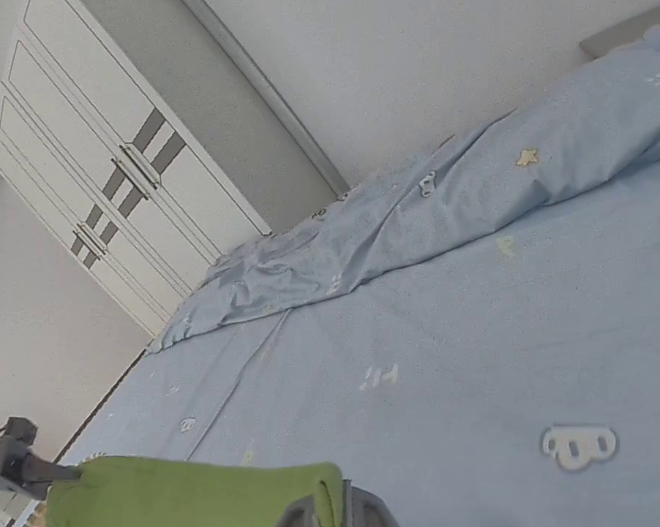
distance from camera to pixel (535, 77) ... 47.2 in
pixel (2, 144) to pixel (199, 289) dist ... 69.2 in
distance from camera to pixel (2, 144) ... 69.1 in
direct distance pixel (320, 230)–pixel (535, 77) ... 40.2 in
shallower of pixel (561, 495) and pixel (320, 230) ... pixel (561, 495)
